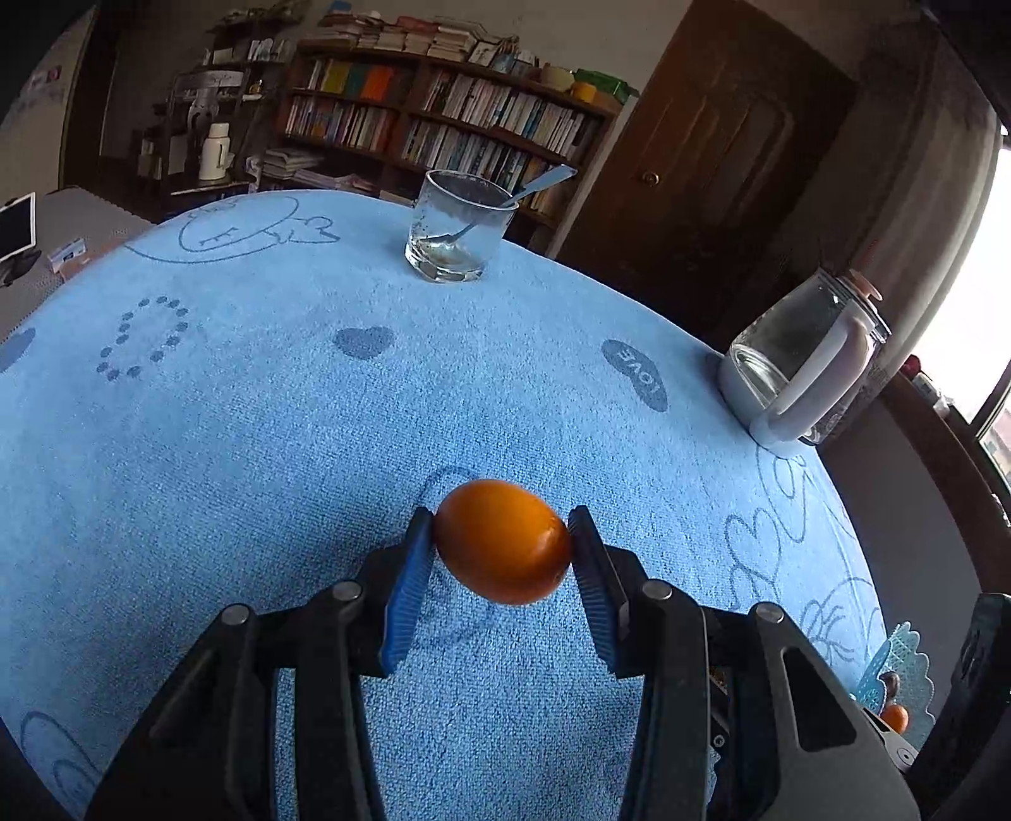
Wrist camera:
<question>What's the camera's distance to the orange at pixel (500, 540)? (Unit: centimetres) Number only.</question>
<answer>10.1</answer>
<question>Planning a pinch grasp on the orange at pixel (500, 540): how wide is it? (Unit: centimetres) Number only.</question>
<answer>4.2</answer>
